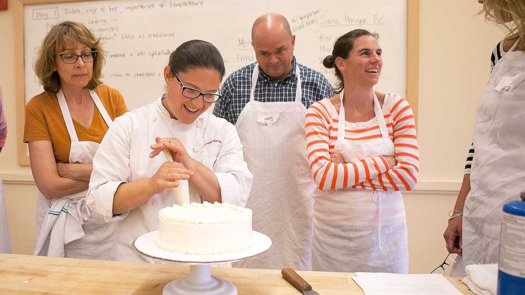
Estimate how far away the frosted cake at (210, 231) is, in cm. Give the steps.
Edges: (158, 230), (252, 230)
True size ≈ 24.8 cm
Size in the image = 252 - 158 = 94 px
Focal length ≈ 450 px
Distance = focal length × true size / size in the image = 450 × 24.8 / 94 = 118.7 cm
